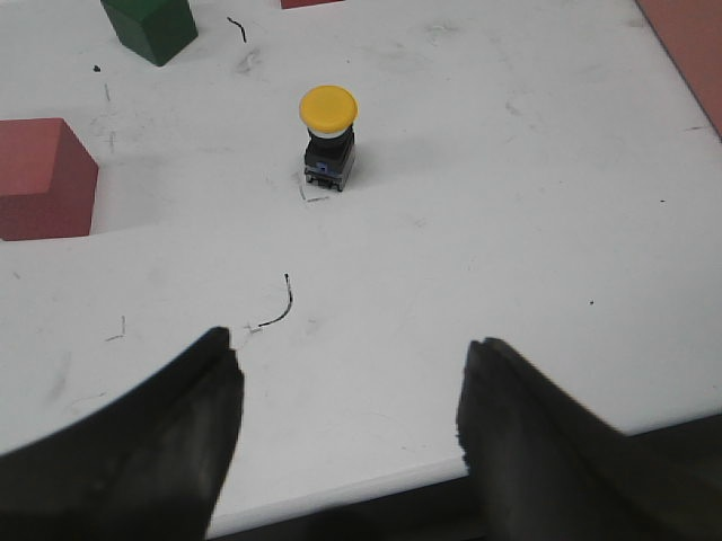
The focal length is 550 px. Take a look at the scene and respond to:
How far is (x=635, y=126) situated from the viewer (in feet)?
1.473

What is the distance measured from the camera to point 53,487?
0.063 m

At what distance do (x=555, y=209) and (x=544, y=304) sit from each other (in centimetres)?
7.9

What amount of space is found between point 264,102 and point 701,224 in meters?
0.349

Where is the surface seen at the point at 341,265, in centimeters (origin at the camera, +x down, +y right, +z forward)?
(1.4, -1.5, 39.4)

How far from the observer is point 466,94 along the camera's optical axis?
0.464 metres

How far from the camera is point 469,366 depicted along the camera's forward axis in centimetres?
11.8

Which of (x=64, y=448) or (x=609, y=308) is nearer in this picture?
(x=64, y=448)

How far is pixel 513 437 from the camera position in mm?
95

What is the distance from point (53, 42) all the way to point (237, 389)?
1.612 feet

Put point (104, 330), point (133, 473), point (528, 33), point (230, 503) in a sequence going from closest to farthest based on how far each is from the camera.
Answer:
1. point (133, 473)
2. point (230, 503)
3. point (104, 330)
4. point (528, 33)

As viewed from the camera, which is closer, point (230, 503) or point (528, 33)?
point (230, 503)

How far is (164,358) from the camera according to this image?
0.364 meters

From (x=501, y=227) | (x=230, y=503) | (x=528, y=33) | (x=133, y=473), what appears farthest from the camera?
(x=528, y=33)

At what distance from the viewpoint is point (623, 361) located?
1.196 ft

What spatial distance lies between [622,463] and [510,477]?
0.085ft

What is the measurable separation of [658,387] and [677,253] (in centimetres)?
10.2

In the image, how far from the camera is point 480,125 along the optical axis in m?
0.449

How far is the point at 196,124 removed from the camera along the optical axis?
448mm

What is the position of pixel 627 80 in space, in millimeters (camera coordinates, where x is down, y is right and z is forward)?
(-139, 224, 470)

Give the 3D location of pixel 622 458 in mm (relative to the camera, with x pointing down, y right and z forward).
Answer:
(28, 34, 73)

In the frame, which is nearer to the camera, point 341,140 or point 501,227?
point 341,140

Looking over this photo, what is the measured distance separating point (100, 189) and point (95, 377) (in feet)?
0.469
